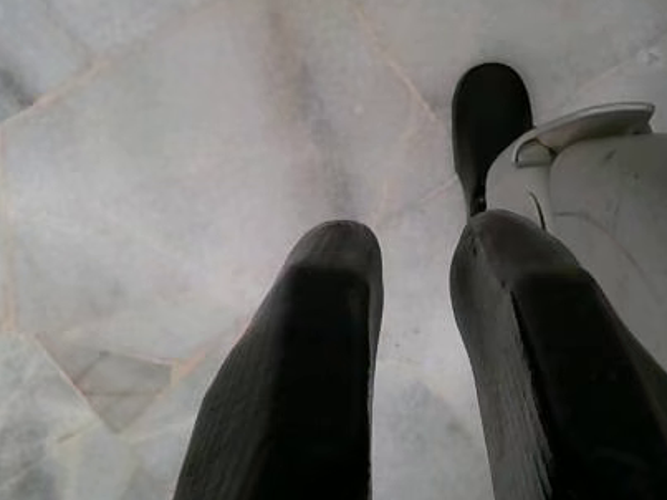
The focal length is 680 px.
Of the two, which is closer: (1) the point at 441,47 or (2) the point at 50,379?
(1) the point at 441,47

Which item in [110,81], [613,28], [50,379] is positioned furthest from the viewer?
[50,379]

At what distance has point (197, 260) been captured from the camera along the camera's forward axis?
0.692 metres

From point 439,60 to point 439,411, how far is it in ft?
1.139

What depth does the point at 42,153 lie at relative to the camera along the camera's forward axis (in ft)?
2.260

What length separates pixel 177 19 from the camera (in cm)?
64.0

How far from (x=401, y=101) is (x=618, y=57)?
8.02 inches

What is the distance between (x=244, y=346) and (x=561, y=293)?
34 mm

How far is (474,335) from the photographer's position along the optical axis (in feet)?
0.285

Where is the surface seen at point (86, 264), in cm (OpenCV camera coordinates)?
(-25.3, 1.4, 70.8)

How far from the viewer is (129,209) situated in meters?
0.689

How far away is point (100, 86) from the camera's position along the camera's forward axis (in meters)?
0.666

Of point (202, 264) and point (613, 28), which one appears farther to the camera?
point (202, 264)

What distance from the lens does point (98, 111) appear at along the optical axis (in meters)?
0.671

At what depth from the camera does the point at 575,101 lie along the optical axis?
0.608m

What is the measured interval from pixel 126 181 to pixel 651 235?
599 millimetres

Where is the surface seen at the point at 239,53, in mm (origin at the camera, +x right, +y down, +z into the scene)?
(-91, -188, 640)

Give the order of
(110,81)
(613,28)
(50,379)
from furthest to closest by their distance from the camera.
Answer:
(50,379)
(110,81)
(613,28)

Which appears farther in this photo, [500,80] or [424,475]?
[424,475]

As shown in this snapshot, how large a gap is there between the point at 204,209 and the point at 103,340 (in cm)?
18.0

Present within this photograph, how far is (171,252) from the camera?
69.3cm

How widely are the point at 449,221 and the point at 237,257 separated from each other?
0.703 ft

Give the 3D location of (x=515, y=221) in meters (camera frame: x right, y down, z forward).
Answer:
(0.025, -0.004, 0.091)
